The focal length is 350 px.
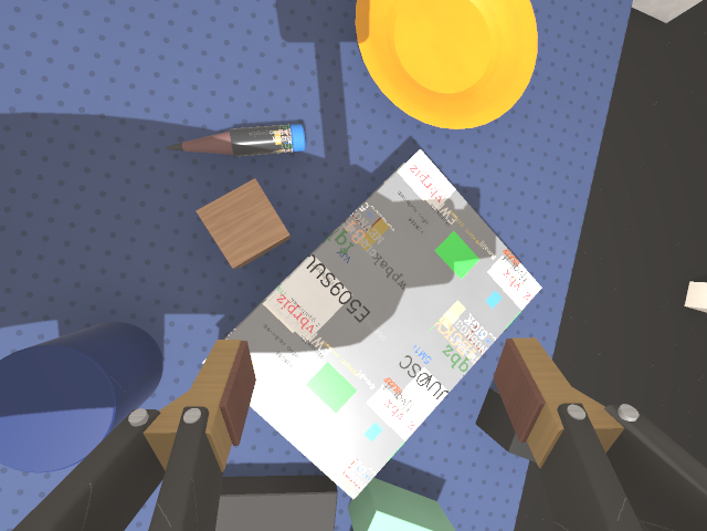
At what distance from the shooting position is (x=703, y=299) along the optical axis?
4.415ft

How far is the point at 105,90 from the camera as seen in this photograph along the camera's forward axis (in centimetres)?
22.6

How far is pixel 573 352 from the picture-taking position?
131.4 cm

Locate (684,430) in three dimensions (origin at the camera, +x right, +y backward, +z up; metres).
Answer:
(1.323, -1.411, -0.660)

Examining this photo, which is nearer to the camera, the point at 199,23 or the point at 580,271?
the point at 199,23

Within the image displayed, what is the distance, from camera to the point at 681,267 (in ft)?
4.595

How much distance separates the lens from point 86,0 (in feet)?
0.735

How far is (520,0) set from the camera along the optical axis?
0.264 meters

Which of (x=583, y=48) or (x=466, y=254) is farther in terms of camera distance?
(x=583, y=48)

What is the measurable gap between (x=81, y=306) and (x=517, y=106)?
1.131 ft

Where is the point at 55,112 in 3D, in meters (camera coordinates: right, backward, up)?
(-0.187, -0.221, 0.096)

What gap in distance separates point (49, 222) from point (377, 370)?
22.7 centimetres

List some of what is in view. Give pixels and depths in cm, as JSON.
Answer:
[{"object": "box", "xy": [277, 503], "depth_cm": 22.9}, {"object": "block", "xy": [243, 224], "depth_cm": 20.6}, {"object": "plate", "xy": [449, 55], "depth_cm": 26.5}, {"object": "cylinder", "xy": [73, 394], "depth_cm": 16.5}, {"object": "book", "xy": [381, 323], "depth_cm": 22.7}, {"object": "marker", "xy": [249, 141], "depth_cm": 22.7}]

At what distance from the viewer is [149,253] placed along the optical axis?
23.2cm

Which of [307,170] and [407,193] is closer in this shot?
[407,193]

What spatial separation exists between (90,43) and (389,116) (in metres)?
0.200

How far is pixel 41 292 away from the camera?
0.725 feet

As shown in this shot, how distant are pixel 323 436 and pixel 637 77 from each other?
178.8 centimetres
